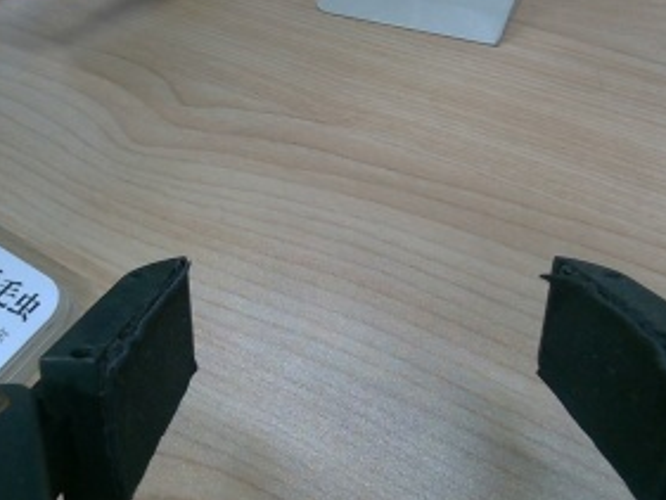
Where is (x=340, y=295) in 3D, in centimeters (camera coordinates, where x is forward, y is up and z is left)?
(14.7, -1.3, -0.2)

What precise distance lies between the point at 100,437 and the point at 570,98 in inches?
7.24

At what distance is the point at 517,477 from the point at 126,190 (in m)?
0.146

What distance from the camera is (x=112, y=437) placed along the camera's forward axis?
0.212ft

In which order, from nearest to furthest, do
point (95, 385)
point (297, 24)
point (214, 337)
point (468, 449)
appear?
point (95, 385)
point (468, 449)
point (214, 337)
point (297, 24)

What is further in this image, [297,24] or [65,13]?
[65,13]

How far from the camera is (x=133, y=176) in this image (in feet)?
0.587

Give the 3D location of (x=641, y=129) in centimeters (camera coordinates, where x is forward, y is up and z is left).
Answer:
(17.5, 4.1, -10.4)

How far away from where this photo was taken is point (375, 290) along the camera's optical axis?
147mm

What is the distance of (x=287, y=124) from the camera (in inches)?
7.42

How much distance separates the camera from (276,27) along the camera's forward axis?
0.736 ft

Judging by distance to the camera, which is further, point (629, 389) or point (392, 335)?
point (392, 335)

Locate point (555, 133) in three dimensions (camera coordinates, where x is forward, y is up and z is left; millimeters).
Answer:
(176, 39, -75)

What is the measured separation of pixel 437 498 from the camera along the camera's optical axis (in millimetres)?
115

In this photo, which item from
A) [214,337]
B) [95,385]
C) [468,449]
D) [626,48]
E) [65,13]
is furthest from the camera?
[65,13]

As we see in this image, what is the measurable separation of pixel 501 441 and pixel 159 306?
8.6 cm

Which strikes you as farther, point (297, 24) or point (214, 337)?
point (297, 24)

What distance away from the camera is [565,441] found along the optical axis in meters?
0.120

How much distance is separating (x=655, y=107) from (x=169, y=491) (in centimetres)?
19.3

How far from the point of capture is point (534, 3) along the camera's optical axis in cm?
22.0

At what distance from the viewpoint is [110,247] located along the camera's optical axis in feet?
0.532

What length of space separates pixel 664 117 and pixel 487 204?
2.93 inches

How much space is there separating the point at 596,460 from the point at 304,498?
0.220ft
